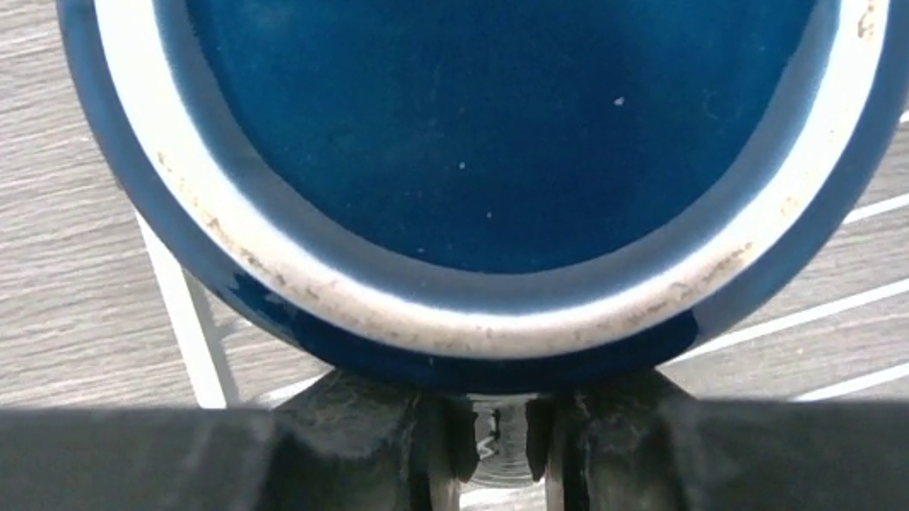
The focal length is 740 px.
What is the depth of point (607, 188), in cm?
8.2
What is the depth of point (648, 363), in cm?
8.1
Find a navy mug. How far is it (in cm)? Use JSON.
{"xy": [492, 24], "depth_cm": 8.1}
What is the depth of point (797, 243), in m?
0.08
